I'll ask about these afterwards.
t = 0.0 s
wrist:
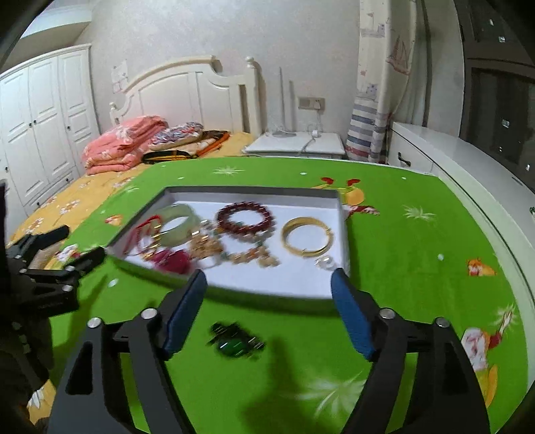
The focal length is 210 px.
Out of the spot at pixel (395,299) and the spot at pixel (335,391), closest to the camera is the spot at pixel (335,391).
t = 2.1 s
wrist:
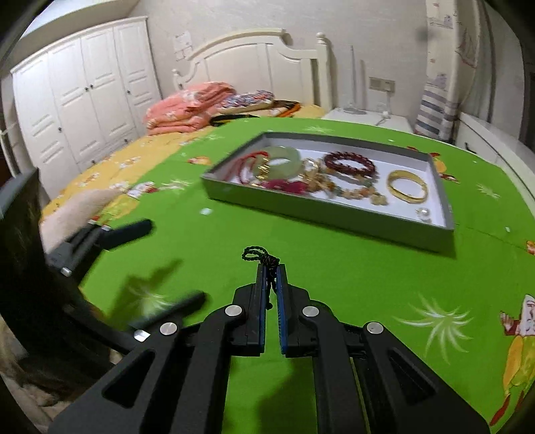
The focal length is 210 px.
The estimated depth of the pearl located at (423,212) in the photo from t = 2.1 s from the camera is 18.7 centimetres.
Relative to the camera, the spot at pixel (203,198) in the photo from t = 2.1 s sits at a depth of 27.2 centimetres.
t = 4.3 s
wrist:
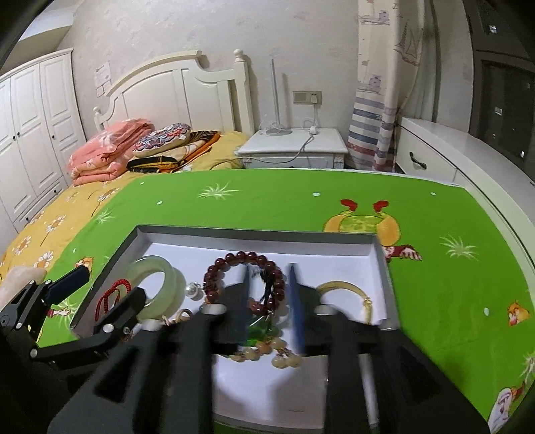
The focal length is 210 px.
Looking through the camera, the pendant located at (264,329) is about 14.4 centimetres away.
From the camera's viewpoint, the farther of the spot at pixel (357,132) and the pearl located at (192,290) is the spot at pixel (357,132).
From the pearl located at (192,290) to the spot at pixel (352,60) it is 132.4 centimetres.
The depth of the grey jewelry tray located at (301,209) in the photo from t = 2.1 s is 20.1 centimetres.
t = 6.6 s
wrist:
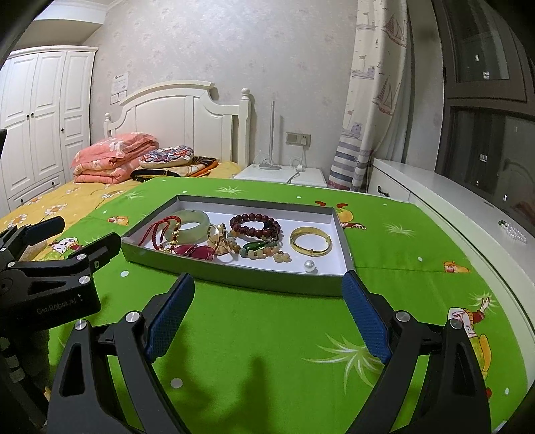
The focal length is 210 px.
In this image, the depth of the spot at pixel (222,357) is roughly 14.0 centimetres.
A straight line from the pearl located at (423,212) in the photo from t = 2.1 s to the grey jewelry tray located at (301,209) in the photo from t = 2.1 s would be 14.6 centimetres long.
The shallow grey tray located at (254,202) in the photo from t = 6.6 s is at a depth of 35.3 centimetres.
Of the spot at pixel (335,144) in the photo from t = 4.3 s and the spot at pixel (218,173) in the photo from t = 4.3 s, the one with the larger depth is the spot at pixel (335,144) in the photo from t = 4.3 s.
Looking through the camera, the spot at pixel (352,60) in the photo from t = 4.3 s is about 85.3 centimetres away.
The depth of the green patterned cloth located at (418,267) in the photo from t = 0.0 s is 19.0 centimetres.
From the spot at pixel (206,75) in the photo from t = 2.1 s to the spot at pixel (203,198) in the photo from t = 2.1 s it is 181.8 centimetres.
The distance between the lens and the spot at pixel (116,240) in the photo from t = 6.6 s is 12.9 centimetres.
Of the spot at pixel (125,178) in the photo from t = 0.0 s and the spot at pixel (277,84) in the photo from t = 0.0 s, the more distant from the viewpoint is the spot at pixel (277,84) in the photo from t = 0.0 s.
